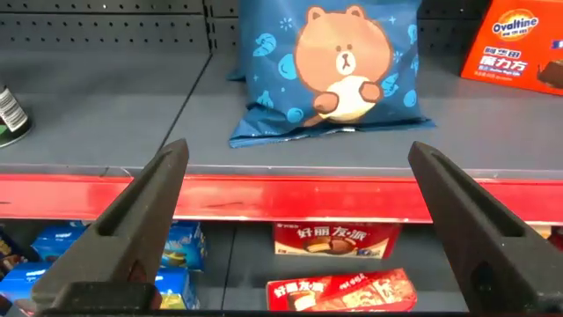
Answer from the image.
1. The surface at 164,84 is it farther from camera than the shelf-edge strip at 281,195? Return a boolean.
true
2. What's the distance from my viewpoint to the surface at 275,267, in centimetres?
About 61.5 cm.
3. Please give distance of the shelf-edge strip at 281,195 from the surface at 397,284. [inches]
13.9 in or so.
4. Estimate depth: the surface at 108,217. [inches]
Roughly 3.1 in from the viewpoint.
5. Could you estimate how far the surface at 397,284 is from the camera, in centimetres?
48.5 cm or so.
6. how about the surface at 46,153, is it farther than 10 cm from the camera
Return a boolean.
true
